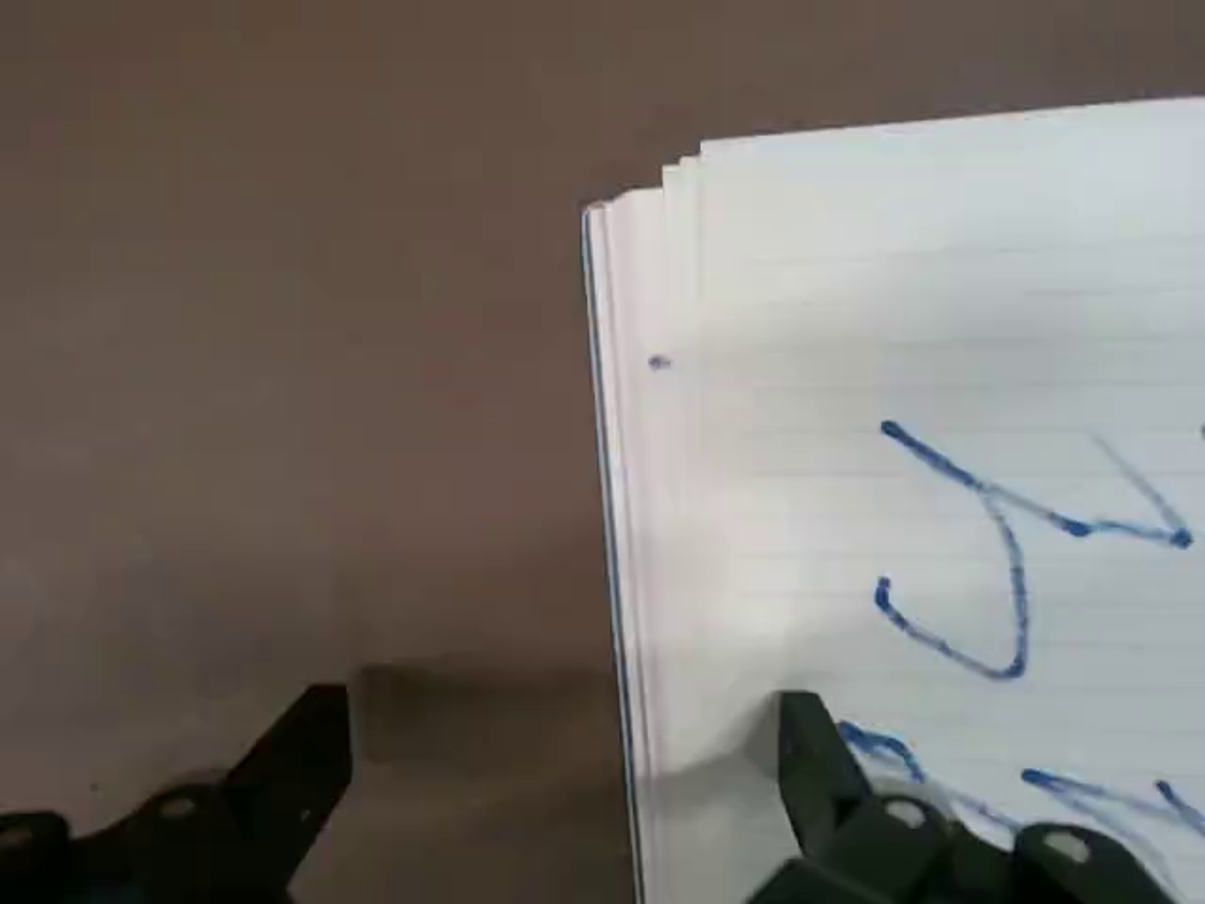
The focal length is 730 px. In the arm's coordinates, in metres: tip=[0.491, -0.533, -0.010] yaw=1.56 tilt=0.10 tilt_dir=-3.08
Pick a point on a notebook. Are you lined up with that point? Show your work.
Notebook: pixel (900, 353)
Going straight down, the gripper lands at: (567, 699)
Error right in the image ~ 0.063 m
Error up in the image ~ 0.072 m
Image right, in the arm's axes = (cos(yaw), sin(yaw)) = (cos(1.56), sin(1.56)) = (0.011, 1.000)
Image up, in the arm's axes = (-sin(yaw), cos(yaw)) = (-1.000, 0.011)
Move = error right * image right + error up * image up = 0.063 * (0.011, 1.000) + 0.072 * (-1.000, 0.011) = (-0.071, 0.064) m
Goal = tip + move = (0.491, -0.533) + (-0.071, 0.064) = (0.420, -0.469) m
Distance to move = sqrt((-0.071)**2 + 0.064**2) = 0.096 m
Lined up (within 0.02 m)? 0.096 >= 0.02, so no
